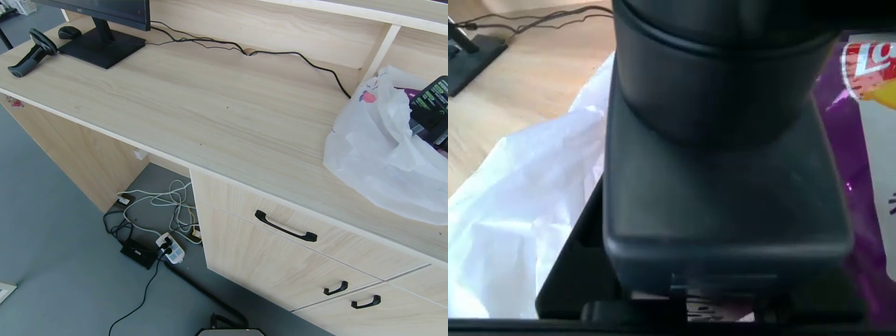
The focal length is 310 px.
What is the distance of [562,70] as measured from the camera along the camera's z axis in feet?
1.814

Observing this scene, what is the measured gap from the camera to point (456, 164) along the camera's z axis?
0.498 m

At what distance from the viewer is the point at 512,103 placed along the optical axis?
21.97 inches

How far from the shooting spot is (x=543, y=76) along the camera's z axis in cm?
57.4
